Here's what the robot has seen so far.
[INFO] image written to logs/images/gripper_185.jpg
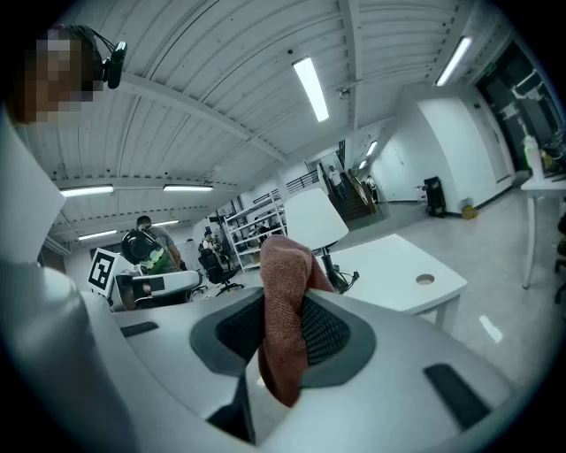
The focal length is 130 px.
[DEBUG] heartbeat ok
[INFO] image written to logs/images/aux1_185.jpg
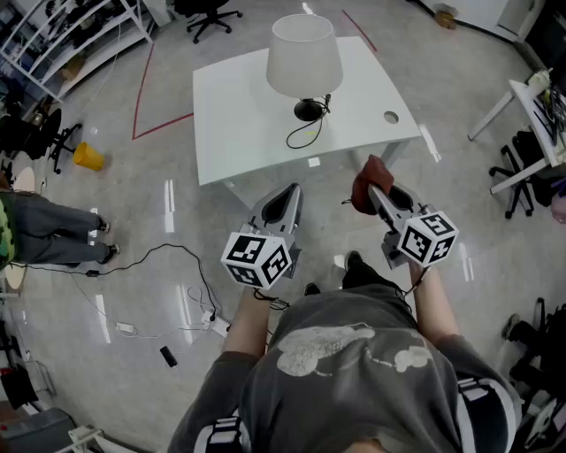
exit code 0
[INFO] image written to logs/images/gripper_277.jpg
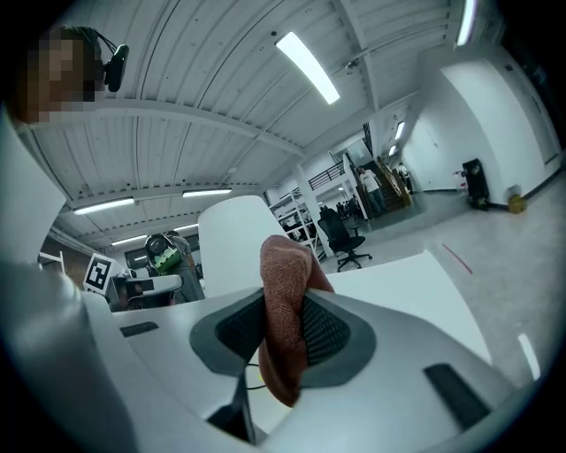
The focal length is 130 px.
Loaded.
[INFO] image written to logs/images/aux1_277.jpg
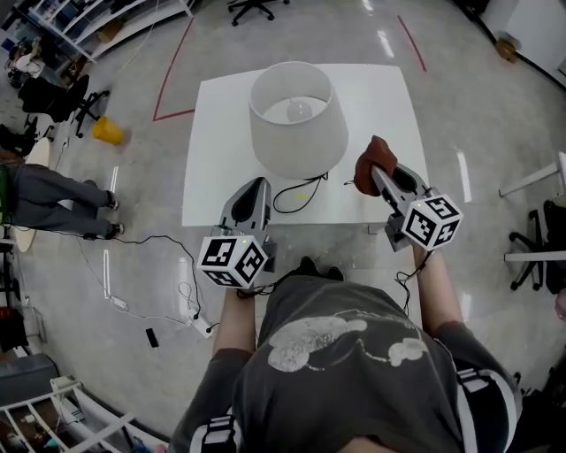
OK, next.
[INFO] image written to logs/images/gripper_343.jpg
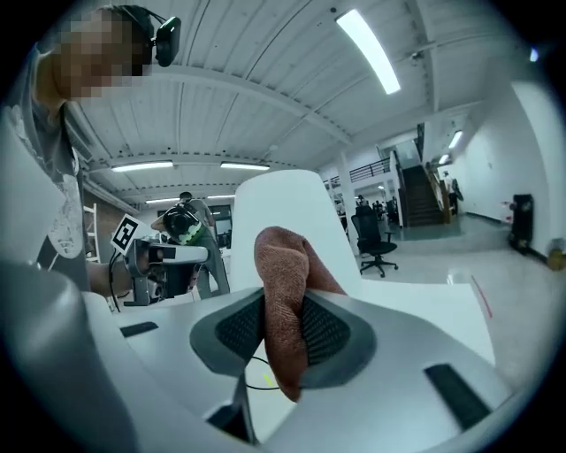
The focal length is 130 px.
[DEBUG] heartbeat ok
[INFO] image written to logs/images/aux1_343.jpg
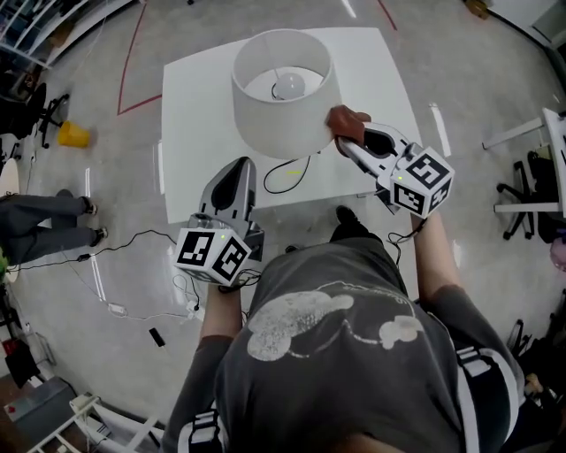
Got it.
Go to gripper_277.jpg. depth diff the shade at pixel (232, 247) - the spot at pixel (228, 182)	-3.39 m.
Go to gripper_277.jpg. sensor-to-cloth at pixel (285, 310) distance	0.09 m.
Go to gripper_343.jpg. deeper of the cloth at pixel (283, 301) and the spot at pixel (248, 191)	The spot at pixel (248, 191).
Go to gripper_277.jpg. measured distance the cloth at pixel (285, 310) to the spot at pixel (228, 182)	4.05 m.
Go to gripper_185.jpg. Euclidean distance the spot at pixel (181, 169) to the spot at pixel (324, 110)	3.06 m.
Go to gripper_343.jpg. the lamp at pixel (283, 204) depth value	0.15 m.
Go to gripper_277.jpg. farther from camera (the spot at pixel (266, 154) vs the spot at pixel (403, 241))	The spot at pixel (266, 154).
